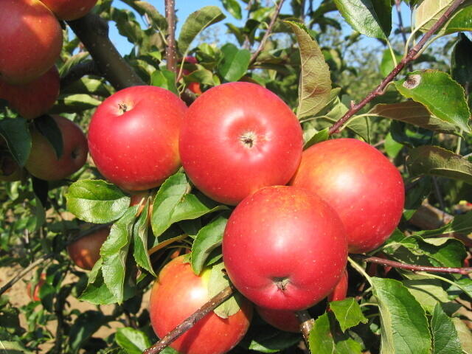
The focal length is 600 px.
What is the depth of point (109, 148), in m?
0.387
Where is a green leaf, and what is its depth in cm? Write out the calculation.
Pixel: (311, 74)
Endpoints: (303, 25), (316, 113)
Apparent size = √((316 − 303)² + (113 − 25)²) = 89 px
True size ≈ 6.0 cm
Distance = focal length × true size / apparent size = 600 × 6.0 / 89 = 40.4 cm
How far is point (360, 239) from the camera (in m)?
0.367
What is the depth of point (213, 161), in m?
0.360
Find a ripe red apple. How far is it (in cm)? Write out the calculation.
Pixel: (240, 141)
Endpoints: (182, 162), (297, 121)
Apparent size = √((297 − 182)² + (162 − 121)²) = 122 px
True size ≈ 7.5 cm
Distance = focal length × true size / apparent size = 600 × 7.5 / 122 = 36.9 cm
